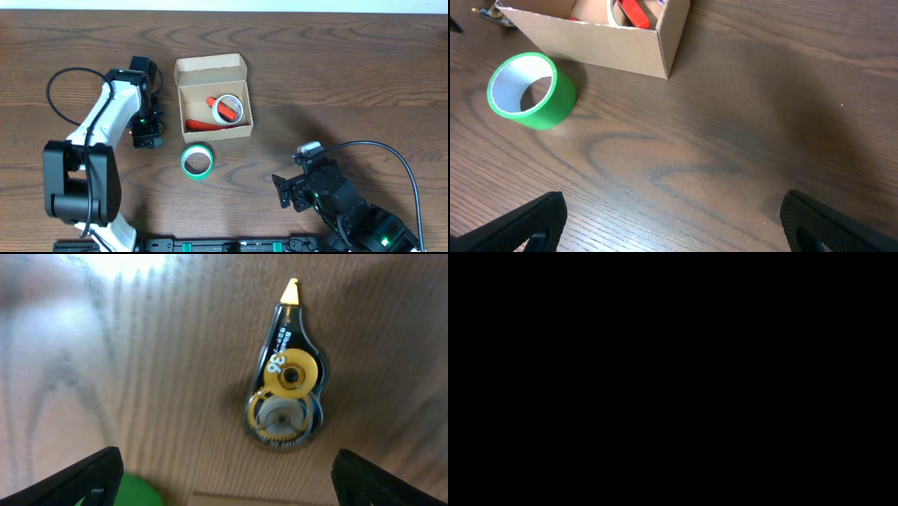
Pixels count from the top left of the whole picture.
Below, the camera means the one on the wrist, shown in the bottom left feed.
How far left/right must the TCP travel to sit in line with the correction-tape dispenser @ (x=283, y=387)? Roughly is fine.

34 millimetres right.

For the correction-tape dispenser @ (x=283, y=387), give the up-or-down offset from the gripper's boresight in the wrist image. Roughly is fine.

10 millimetres up.

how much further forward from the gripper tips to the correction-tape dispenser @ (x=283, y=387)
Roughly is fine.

Around 46 millimetres.

